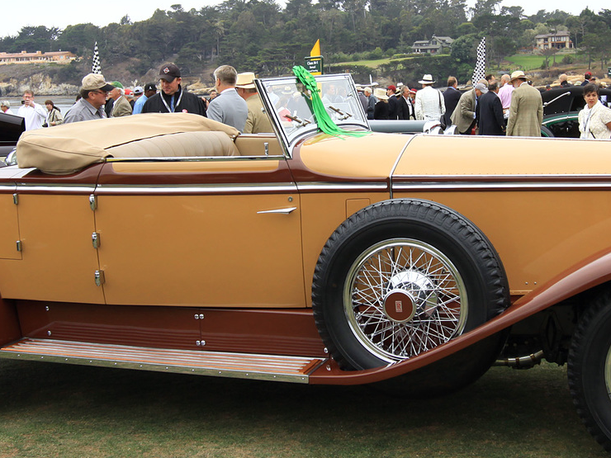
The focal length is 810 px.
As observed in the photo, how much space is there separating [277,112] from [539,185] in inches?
53.7

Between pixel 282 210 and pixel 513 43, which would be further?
pixel 513 43

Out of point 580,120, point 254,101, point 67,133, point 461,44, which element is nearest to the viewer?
point 67,133

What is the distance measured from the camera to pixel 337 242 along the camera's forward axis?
3.61 meters

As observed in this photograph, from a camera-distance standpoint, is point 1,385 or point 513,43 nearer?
point 1,385

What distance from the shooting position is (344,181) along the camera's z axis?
382 cm

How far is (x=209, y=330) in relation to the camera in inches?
166

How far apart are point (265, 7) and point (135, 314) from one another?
52.6 metres

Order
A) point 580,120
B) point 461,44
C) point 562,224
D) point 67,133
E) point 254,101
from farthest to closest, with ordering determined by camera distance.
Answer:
point 461,44 > point 580,120 > point 254,101 > point 67,133 > point 562,224

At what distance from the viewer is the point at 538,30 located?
253 ft

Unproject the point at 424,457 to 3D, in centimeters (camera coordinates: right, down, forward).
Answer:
(53, 101, 367)

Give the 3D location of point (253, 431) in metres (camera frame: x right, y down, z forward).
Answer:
(-0.25, 0.99, 4.09)

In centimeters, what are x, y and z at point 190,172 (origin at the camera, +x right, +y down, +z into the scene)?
(-56, -28, 402)

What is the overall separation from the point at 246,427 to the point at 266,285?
729mm

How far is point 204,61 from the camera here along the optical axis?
34.5m

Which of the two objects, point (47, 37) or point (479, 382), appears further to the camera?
point (47, 37)

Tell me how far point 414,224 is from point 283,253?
0.75 meters

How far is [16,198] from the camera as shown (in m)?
4.35

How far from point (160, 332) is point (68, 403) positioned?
2.56ft

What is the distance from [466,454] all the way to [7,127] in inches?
328

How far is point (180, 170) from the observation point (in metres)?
4.04

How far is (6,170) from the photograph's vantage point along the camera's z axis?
14.7ft

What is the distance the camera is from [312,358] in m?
3.96
